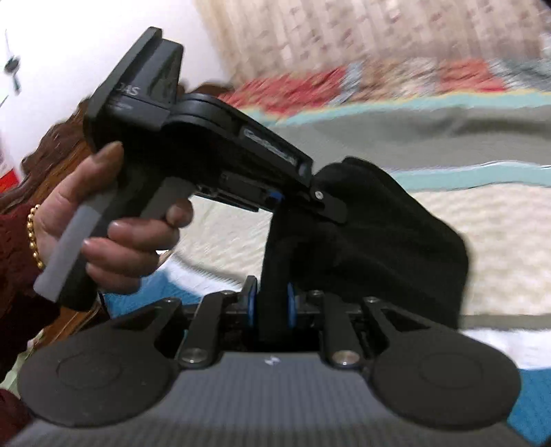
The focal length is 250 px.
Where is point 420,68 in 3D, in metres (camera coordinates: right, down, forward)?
(0.615, -0.616, 0.775)

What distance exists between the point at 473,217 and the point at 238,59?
1.60 meters

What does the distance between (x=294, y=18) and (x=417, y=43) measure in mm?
673

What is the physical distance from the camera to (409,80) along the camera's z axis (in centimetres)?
80.3

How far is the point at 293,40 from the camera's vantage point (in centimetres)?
119.1

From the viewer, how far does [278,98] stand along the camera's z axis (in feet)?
3.77

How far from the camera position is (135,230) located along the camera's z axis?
5.22 inches

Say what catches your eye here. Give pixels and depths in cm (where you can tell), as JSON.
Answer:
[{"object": "white wall", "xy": [86, 41], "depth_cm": 77.6}, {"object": "black pants", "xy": [379, 241]}]

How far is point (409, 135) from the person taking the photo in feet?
1.91

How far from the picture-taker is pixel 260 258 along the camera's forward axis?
1.537 feet

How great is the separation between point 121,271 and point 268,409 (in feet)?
0.42

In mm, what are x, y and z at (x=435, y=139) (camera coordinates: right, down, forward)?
(426, -206, 537)

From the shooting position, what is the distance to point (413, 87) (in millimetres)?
790

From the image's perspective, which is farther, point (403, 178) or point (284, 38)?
point (284, 38)

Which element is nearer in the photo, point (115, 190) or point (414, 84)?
point (115, 190)

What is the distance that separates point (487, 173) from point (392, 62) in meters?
0.98

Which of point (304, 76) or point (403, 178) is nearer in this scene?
point (403, 178)

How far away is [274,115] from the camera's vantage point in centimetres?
104.1
